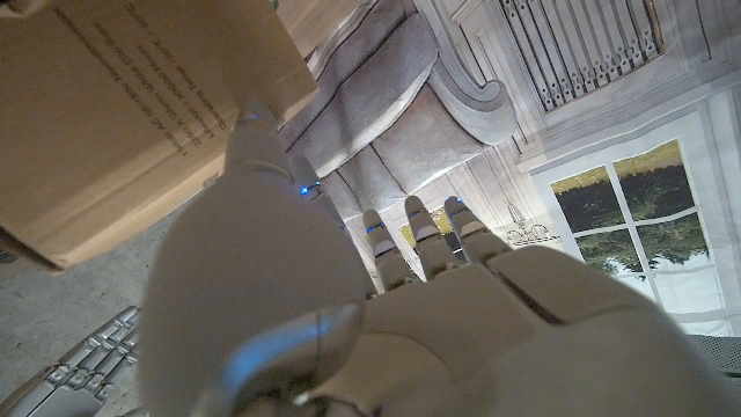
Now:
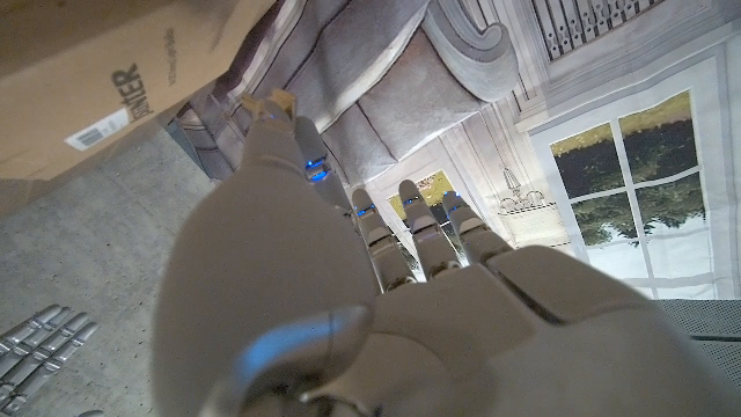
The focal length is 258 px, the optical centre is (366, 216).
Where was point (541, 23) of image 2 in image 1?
[534, 81]
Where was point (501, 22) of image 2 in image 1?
[499, 79]
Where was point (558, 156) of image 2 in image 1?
[559, 194]
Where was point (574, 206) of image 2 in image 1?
[578, 240]
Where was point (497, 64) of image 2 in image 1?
[496, 113]
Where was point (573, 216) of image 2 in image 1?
[578, 249]
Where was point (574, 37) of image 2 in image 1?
[565, 93]
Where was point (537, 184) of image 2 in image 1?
[541, 219]
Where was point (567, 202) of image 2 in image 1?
[571, 236]
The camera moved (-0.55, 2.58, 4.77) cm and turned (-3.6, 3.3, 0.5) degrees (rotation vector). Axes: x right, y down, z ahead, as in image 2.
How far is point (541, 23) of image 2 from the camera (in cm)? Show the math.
Same point in image 1: (534, 81)
Lens distortion: small, but non-square pixels can throw off triangulation
Estimated depth ≈ 37.5 cm
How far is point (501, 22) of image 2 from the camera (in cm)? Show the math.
Same point in image 1: (499, 79)
Lens distortion: small, but non-square pixels can throw off triangulation
Estimated depth ≈ 39.0 cm
